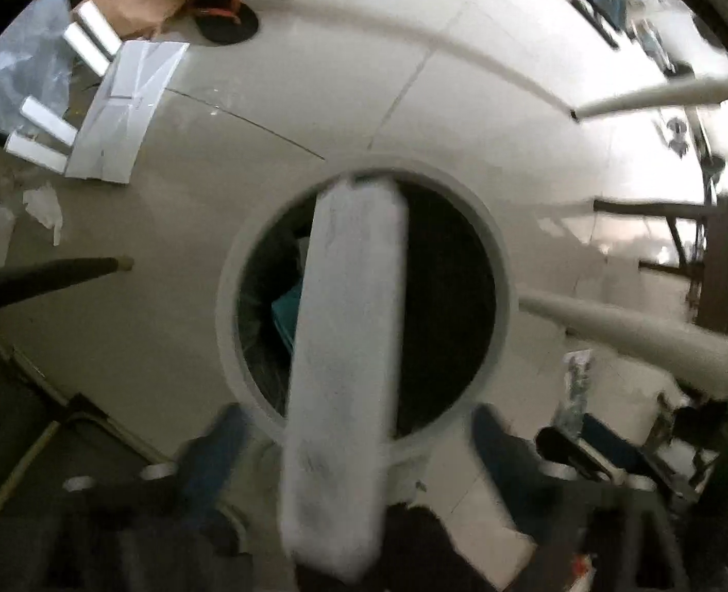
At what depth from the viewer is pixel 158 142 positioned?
37.0 cm

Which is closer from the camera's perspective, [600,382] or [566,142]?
[566,142]

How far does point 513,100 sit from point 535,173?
0.17 metres

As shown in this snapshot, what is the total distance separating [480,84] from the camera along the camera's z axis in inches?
20.53

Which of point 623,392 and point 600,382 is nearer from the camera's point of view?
point 600,382

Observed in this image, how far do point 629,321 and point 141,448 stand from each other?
805 millimetres

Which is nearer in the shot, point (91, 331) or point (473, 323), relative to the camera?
point (473, 323)

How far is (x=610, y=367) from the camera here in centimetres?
82.4

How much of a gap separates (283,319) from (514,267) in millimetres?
496

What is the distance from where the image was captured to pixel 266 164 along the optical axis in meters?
0.43

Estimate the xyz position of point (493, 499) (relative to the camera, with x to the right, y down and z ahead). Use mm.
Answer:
(388, 587, 737)

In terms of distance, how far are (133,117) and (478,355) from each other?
1.859 ft

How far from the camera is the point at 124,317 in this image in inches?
15.44

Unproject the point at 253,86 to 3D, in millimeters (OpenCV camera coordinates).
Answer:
(-171, -335, 403)

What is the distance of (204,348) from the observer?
44.1cm

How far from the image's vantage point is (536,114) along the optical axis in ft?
1.89

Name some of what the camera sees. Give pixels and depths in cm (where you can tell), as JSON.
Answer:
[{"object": "round white trash bin", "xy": [501, 258], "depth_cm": 25.2}, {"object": "long white box", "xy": [349, 361]}]

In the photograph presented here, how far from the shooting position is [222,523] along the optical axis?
1.396 ft
